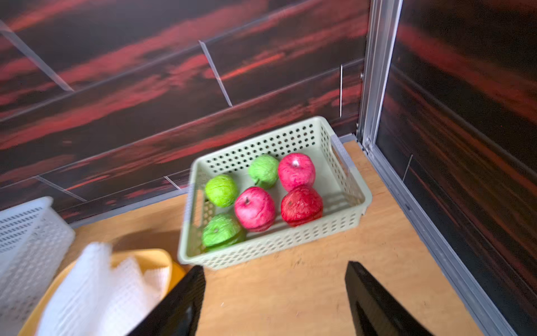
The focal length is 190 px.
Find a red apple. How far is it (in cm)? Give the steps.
Position in the image: (254, 203)
Endpoints: (243, 192), (268, 227)
Size in the image = √((268 - 243)² + (227 - 192)²) = 43 px
Real size ≈ 7.1 cm
Depth = focal length × real size / size in the image = 190 × 7.1 / 43 = 31.4 cm
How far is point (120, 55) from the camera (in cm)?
28.0
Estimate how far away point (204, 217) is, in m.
0.350
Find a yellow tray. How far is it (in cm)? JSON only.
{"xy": [153, 258], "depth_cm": 32.8}
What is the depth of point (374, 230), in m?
0.309
